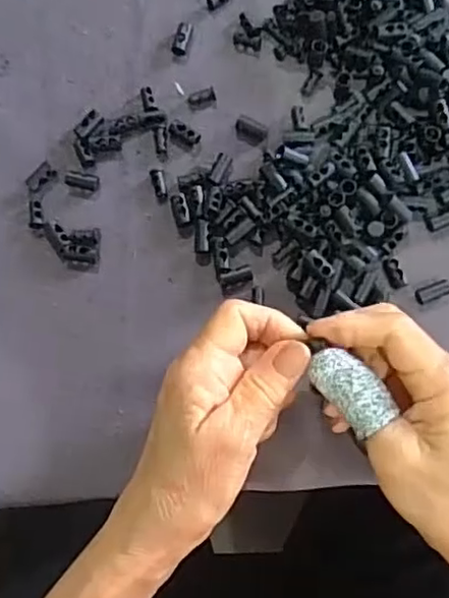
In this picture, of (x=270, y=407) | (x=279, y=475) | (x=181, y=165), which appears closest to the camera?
(x=270, y=407)

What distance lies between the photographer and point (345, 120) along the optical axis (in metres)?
0.362

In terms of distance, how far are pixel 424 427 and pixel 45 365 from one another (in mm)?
201

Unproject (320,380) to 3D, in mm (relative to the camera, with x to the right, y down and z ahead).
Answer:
(43, 37, 281)

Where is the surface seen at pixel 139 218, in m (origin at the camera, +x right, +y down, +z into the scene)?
(-0.048, -0.046, 0.359)

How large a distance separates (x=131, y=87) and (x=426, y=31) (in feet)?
0.576

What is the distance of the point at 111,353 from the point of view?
345mm

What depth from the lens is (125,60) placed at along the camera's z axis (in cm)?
38.0

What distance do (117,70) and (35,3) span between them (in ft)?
0.237

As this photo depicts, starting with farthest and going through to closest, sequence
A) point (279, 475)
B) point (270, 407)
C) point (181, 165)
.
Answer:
point (181, 165), point (279, 475), point (270, 407)

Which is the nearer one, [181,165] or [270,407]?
[270,407]

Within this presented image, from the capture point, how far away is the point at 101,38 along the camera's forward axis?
0.383m

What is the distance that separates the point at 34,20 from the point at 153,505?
301 mm

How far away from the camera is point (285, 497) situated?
47.9 centimetres

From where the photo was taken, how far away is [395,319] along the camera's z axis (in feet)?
0.913

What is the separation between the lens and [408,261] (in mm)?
348

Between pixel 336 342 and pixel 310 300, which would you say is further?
pixel 310 300

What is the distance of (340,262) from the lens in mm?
343

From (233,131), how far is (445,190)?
0.127 m

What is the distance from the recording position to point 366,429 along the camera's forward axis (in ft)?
0.900

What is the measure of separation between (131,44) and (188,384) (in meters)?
0.225

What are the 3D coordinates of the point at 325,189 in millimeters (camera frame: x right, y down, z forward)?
(56, -61, 344)

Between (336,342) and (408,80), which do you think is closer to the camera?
(336,342)
